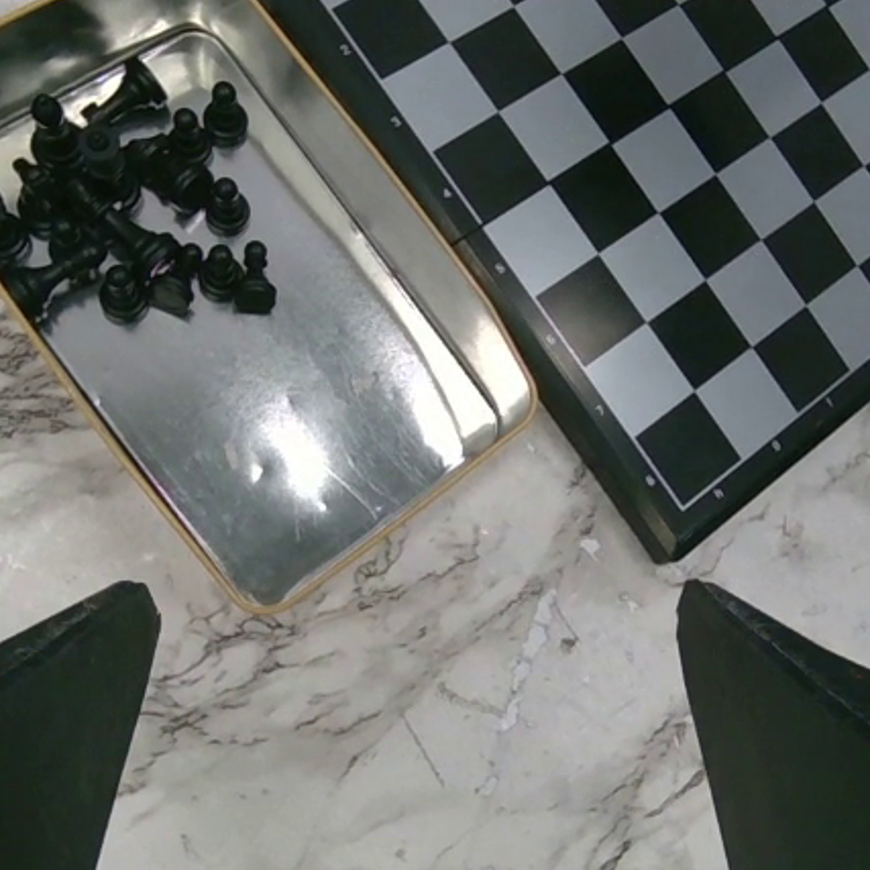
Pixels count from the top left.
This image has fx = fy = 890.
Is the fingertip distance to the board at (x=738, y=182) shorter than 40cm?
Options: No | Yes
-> Yes
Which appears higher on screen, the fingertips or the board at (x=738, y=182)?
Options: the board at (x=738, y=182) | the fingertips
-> the board at (x=738, y=182)
